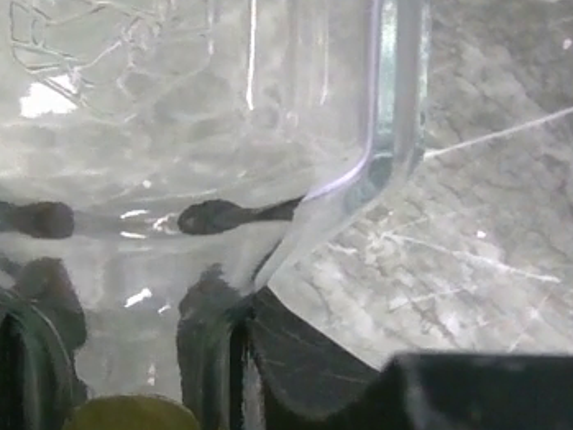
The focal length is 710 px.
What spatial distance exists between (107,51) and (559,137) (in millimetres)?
369

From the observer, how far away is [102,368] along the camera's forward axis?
0.08m

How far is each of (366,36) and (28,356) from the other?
0.06 m

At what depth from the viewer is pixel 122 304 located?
0.08 metres

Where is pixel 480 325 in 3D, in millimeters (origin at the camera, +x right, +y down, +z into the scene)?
(102, 59, 411)

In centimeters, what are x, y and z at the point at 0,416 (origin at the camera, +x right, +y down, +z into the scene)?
(-3.6, 2.6, 8.7)

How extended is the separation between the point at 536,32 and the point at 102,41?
36.6cm

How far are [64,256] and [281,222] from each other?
0.92 inches

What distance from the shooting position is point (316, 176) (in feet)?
0.25

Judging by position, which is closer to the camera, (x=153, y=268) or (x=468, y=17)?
(x=153, y=268)

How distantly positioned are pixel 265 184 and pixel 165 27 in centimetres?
1.9

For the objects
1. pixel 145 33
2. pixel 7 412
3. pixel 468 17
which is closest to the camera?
pixel 145 33

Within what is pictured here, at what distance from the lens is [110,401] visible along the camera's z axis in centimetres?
8.6

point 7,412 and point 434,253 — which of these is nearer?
point 7,412

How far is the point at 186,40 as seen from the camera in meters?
0.07

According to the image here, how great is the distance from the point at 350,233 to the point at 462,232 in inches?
2.31

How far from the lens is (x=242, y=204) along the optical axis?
0.243ft

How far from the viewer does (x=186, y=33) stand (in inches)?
2.59

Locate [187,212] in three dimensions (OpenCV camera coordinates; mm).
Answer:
(-10, 0, 72)

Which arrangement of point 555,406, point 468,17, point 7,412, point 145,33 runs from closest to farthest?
1. point 555,406
2. point 145,33
3. point 7,412
4. point 468,17

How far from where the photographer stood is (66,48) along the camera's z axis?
0.210 ft

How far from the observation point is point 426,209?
40.3 centimetres

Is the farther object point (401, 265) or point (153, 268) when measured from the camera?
point (401, 265)
